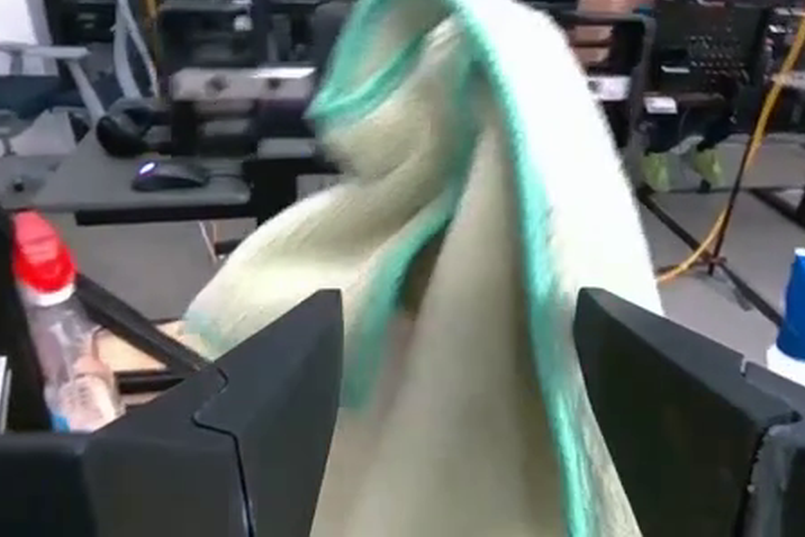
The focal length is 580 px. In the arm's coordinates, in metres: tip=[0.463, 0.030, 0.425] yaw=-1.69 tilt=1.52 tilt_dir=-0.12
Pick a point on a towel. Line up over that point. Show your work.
Towel: at (454, 249)
Going straight down, the gripper lands at: (456, 458)
Gap right in the picture ≈ -0.002 m
Gap up in the picture ≈ 0.021 m
Picture right, in the arm's axes = (cos(yaw), sin(yaw)) = (cos(-1.69), sin(-1.69)) = (-0.119, -0.993)
Picture up, in the arm's axes = (-sin(yaw), cos(yaw)) = (0.993, -0.119)
Move = gap right × picture right + gap up × picture up = -0.002 × (-0.119, -0.993) + 0.021 × (0.993, -0.119) = (0.021, -0.001) m
Target = tip + move = (0.463, 0.030) + (0.021, -0.001) = (0.484, 0.029) m
Distance to move = √(0.021² + (-0.001)²) = 0.021 m
Lined up already (within 0.02 m)? 0.021 ≥ 0.02, so no
